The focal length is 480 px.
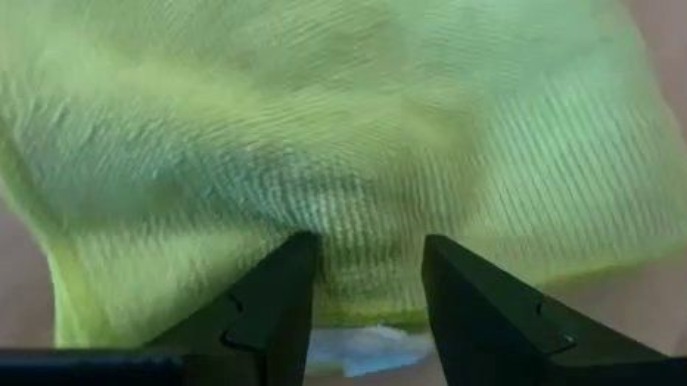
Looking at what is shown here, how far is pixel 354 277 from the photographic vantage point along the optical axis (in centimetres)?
11.0

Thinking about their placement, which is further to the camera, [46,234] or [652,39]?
[652,39]

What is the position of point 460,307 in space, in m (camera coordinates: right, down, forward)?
(0.021, 0.020, 0.085)

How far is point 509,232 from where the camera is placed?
0.118 metres

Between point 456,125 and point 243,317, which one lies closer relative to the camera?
point 243,317

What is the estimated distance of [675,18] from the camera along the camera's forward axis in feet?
0.462

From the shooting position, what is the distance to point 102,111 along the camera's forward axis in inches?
3.84

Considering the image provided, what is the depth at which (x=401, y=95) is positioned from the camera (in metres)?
0.118

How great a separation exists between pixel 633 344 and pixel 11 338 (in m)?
0.113

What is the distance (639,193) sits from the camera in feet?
0.406

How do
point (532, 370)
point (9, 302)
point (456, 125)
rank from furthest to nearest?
point (456, 125), point (9, 302), point (532, 370)

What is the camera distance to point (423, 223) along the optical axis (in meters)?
0.114

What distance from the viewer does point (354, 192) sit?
107 millimetres

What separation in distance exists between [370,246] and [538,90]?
61mm

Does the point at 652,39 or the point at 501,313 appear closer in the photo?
the point at 501,313

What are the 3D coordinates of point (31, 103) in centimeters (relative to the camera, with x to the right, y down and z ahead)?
(-6.5, -1.8, 9.6)

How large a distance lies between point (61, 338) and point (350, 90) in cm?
8.3

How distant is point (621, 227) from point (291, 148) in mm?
86

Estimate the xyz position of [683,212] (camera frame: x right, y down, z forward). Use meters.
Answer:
(0.089, 0.005, 0.127)

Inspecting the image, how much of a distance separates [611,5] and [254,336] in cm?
12.8

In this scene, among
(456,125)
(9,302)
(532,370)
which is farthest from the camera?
(456,125)

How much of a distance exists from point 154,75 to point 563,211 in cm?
10.3

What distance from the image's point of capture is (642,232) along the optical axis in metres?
0.124
